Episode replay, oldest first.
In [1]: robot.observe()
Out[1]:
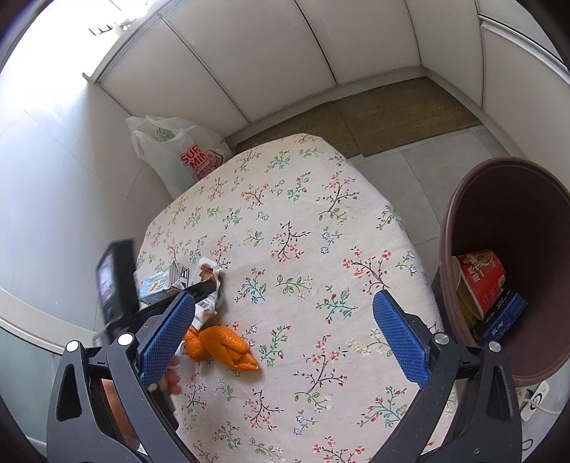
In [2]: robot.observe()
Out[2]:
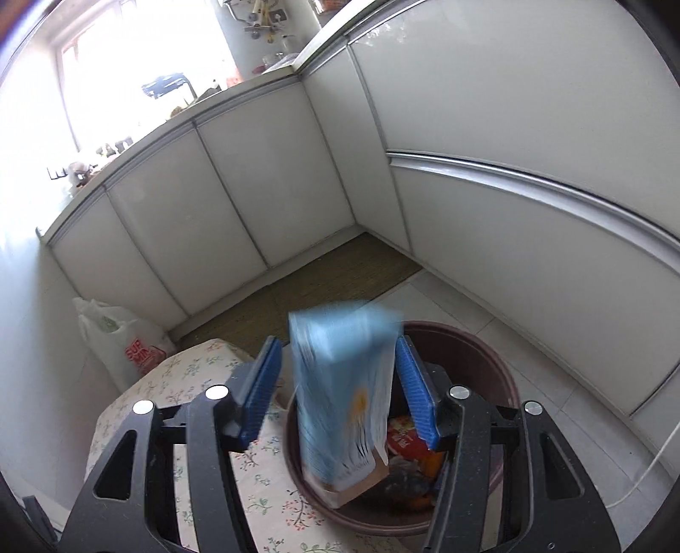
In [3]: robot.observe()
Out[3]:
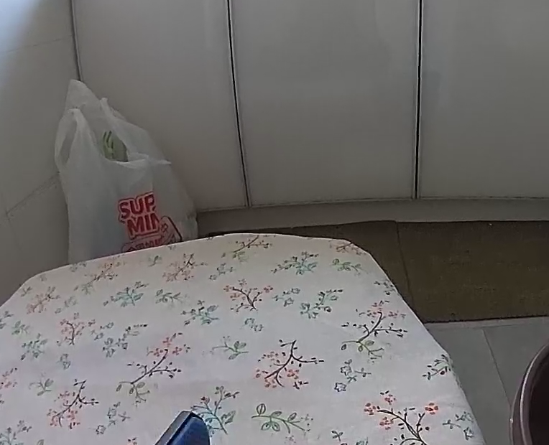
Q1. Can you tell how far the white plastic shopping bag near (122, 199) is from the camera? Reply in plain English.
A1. Close to 34.8 in.

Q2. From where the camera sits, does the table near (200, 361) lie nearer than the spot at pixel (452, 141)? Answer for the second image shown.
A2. no

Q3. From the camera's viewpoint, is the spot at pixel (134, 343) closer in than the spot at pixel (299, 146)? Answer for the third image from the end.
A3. yes

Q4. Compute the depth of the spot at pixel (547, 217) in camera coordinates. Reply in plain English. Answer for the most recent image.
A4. Somewhere near 38.7 in.

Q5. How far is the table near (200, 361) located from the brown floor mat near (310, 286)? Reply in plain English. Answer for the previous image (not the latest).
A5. Looks like 22.2 in.

